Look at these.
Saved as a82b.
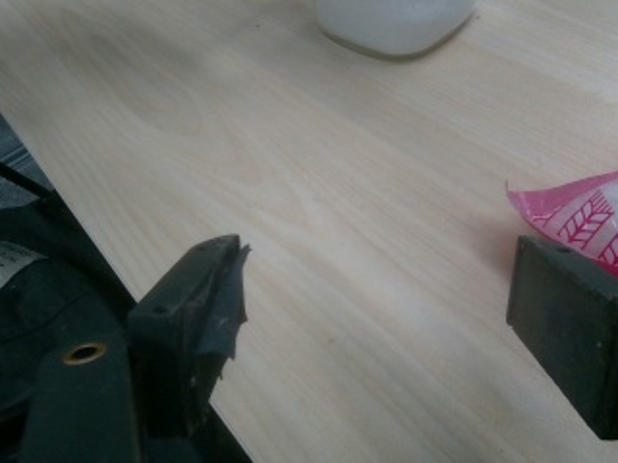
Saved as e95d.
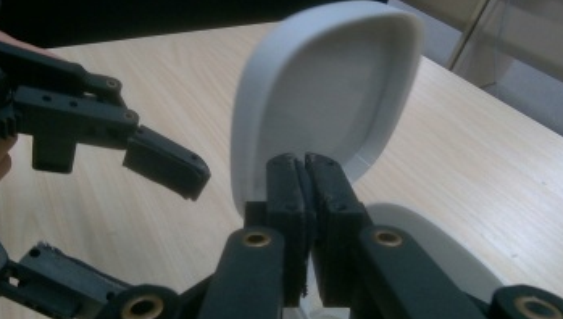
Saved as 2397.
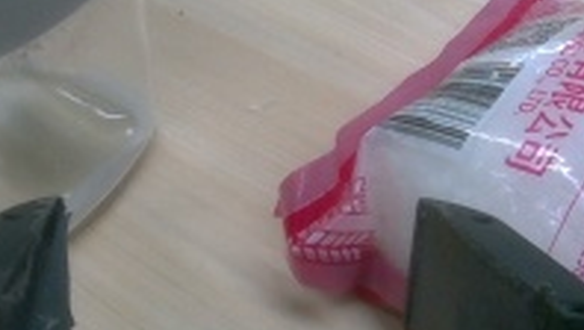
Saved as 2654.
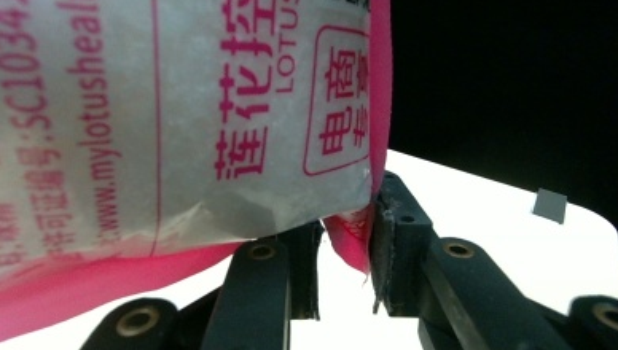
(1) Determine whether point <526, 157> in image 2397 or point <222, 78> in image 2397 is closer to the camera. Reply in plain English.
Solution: That would be point <526, 157> in image 2397.
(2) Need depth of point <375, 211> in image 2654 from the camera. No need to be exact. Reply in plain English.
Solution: Somewhere near 9 cm.
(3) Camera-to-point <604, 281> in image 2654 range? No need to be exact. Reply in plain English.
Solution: The camera is 20 cm from point <604, 281> in image 2654.
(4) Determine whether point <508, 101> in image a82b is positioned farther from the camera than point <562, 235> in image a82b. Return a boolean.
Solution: True
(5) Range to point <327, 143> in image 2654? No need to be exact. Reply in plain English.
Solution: Maybe 7 cm.
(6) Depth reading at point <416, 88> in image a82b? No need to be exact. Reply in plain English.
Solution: Its depth is about 19 cm.
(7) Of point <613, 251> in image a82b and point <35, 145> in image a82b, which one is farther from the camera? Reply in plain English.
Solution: Point <35, 145> in image a82b is the farther one.
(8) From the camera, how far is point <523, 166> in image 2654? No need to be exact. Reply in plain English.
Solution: 38 cm.
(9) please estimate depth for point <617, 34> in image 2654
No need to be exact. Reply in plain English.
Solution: About 31 cm.
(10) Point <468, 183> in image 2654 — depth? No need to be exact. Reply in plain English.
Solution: Approximately 27 cm.
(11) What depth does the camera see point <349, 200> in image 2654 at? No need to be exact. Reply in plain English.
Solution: Roughly 8 cm from the viewpoint.
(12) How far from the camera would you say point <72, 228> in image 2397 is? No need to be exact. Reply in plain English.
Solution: Somewhere near 17 cm.
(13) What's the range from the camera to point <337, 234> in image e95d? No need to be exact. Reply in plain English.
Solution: Its depth is about 7 cm.
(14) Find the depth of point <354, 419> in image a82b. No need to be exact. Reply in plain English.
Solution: About 12 cm from the camera.
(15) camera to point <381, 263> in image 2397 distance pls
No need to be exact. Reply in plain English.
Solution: Estimated at 15 cm.
